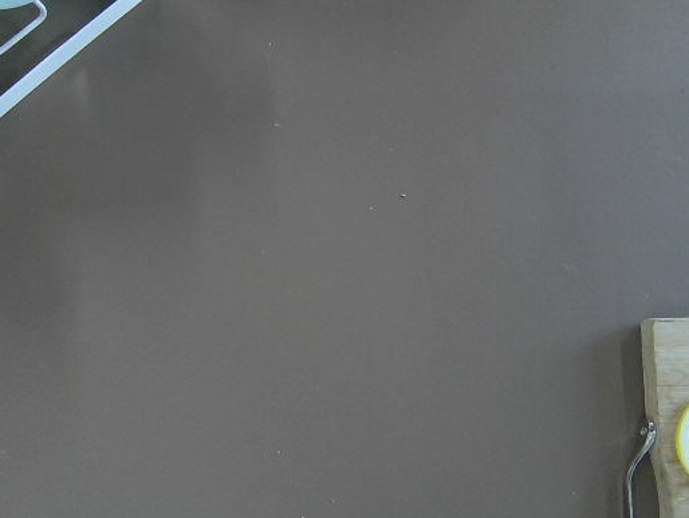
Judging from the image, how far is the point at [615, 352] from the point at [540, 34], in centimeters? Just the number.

20.9

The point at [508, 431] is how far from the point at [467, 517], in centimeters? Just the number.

5.7

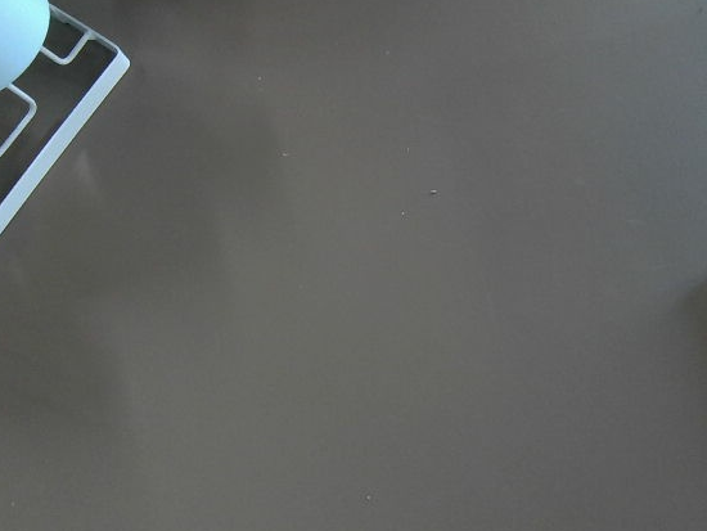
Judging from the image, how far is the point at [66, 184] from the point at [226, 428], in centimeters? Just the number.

17.6

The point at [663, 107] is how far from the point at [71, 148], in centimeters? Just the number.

35.3

